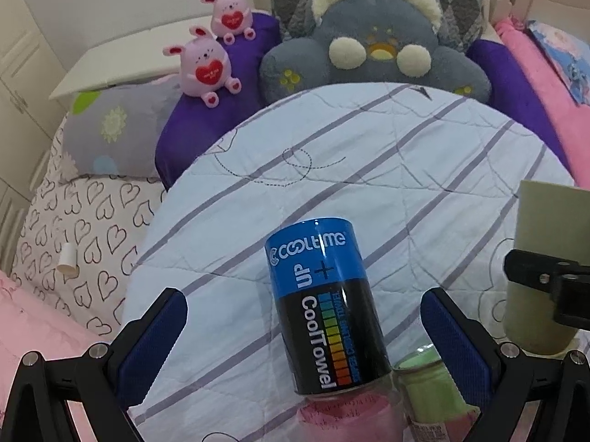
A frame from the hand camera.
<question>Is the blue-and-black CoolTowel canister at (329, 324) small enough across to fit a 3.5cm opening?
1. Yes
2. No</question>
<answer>2</answer>
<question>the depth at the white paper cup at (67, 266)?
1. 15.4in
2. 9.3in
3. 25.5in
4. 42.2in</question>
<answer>3</answer>
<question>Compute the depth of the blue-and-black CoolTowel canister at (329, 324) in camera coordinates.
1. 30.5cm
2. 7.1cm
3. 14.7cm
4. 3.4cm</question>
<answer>3</answer>
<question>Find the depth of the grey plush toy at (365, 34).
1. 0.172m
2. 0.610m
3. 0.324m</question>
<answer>2</answer>
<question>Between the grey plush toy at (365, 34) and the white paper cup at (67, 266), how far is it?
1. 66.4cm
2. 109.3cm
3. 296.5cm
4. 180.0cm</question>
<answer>2</answer>
